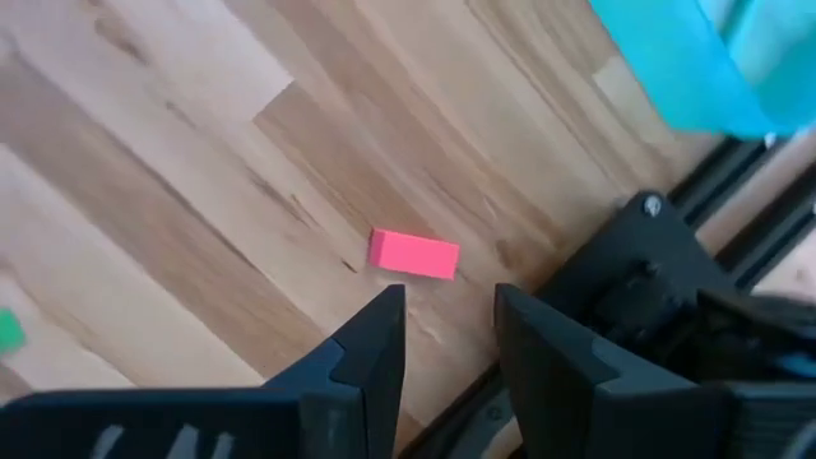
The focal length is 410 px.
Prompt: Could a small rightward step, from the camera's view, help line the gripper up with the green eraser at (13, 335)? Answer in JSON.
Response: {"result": "no"}

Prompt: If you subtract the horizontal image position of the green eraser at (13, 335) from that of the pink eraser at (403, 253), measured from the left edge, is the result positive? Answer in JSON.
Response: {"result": "yes"}

